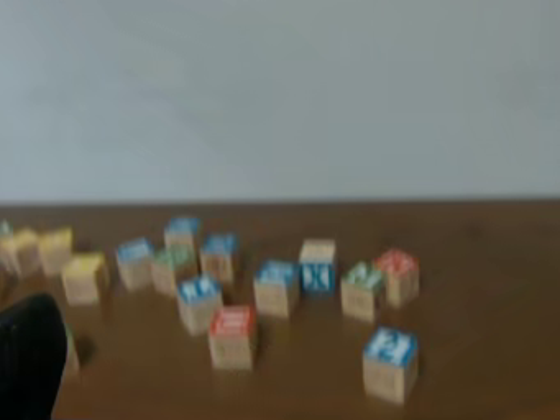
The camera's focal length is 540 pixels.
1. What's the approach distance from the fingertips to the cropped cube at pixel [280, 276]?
The fingertips would come level with the cropped cube at pixel [280, 276] after a forward move of 29.2 cm.
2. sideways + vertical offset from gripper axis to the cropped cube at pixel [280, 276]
To line the gripper up with the cropped cube at pixel [280, 276] in its own frame, it should move 3.8 cm left and 21.8 cm down.
